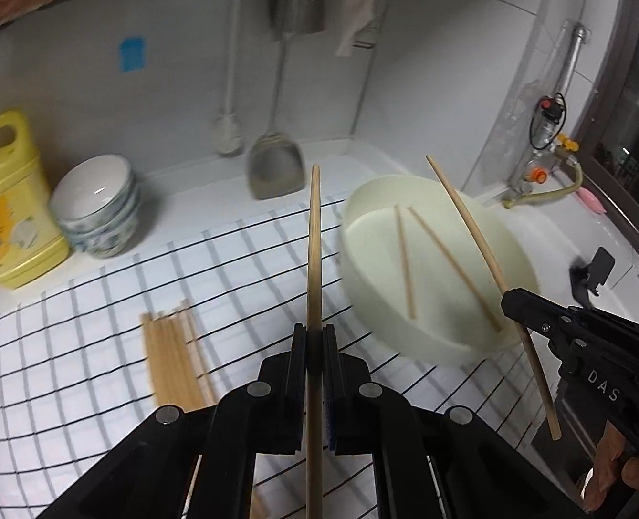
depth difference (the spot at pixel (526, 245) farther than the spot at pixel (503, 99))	212mm
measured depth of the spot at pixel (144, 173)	368mm
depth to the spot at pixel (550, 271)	489mm
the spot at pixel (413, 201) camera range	448mm
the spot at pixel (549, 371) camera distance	321mm
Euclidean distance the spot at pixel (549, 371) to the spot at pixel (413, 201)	356mm
